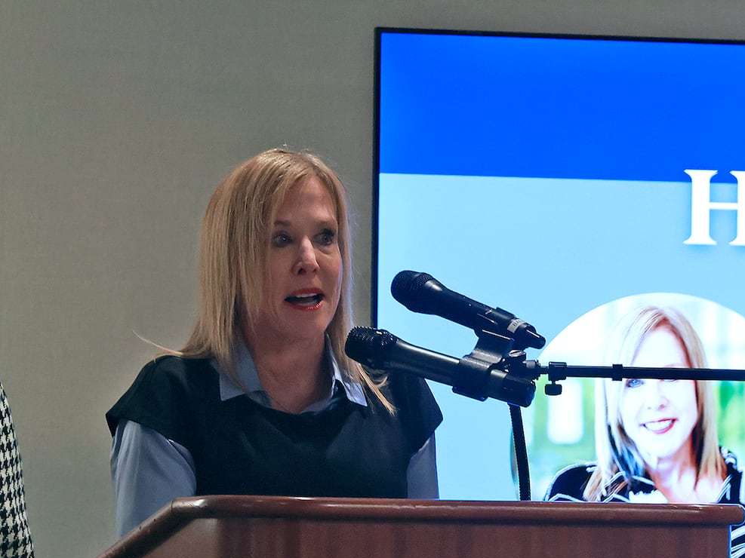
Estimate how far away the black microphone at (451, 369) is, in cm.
426.6
